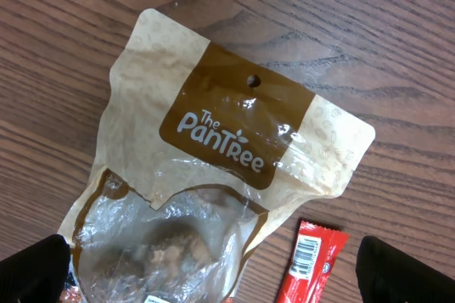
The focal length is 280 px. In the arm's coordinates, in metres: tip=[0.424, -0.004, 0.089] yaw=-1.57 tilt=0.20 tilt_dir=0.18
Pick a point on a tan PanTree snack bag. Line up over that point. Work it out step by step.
Tan PanTree snack bag: pixel (227, 147)
Spot straight below the gripper: (212, 182)
Error right in the image ≈ 0.008 m
Error up in the image ≈ 0.021 m
Image right, in the arm's axes = (cos(yaw), sin(yaw)) = (cos(-1.57), sin(-1.57)) = (0.001, -1.000)
Image up, in the arm's axes = (-sin(yaw), cos(yaw)) = (1.000, 0.001)
Move = error right × image right + error up × image up = 0.008 × (0.001, -1.000) + 0.021 × (1.000, 0.001) = (0.021, -0.008) m
Goal = tip + move = (0.424, -0.004) + (0.021, -0.008) = (0.445, -0.012) m
Distance to move = √(0.021² + (-0.008)²) = 0.022 m
Lined up already (within 0.02 m)? 0.022 ≥ 0.02, so no
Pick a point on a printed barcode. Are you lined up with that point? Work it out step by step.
Printed barcode: pixel (307, 246)
Spot straight below the gripper: (212, 182)
Error right in the image ≈ 0.066 m
Error up in the image ≈ -0.052 m
Image right, in the arm's axes = (cos(yaw), sin(yaw)) = (cos(-1.57), sin(-1.57)) = (0.001, -1.000)
Image up, in the arm's axes = (-sin(yaw), cos(yaw)) = (1.000, 0.001)
Move = error right × image right + error up × image up = 0.066 × (0.001, -1.000) + (-0.052) × (1.000, 0.001) = (-0.052, -0.066) m
Goal = tip + move = (0.424, -0.004) + (-0.052, -0.066) = (0.372, -0.070) m
Distance to move = √((-0.052)² + (-0.066)²) = 0.084 m
Lined up (within 0.02 m)? 0.084 ≥ 0.02, so no
